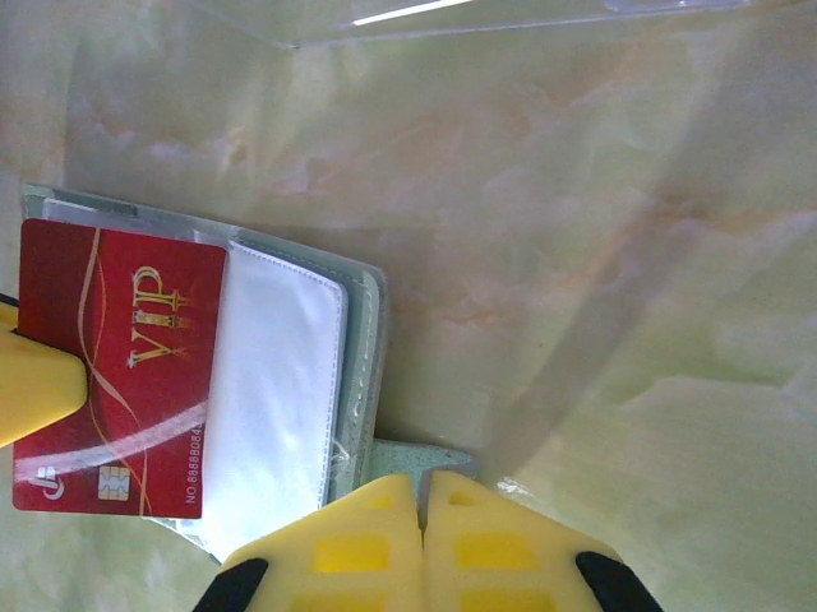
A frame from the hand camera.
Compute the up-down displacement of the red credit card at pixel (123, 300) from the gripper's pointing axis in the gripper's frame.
Shift 18 millimeters up to line up.
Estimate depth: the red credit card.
Roughly 133 millimeters from the viewpoint.
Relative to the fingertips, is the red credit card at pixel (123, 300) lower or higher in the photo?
In the photo, the red credit card at pixel (123, 300) appears higher than the fingertips.
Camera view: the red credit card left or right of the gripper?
I'd say left.
